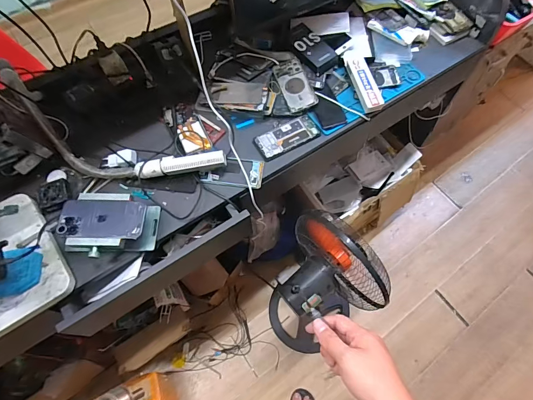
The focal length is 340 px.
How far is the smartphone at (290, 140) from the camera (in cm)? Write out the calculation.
Edge pixels: (258, 150), (314, 123)
Actual span across the view: about 15.1 cm
Span in the image = sqrt((314 - 258)^2 + (150 - 123)^2) = 62 px
Depth = focal length * actual span / span in the image = 340 * 15.1 / 62 = 82.8 cm
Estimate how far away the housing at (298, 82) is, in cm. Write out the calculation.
Edge pixels: (283, 62), (305, 110)
Actual span across the view: about 13.5 cm
Span in the image = sqrt((305 - 283)^2 + (110 - 62)^2) = 53 px
Depth = focal length * actual span / span in the image = 340 * 13.5 / 53 = 86.6 cm
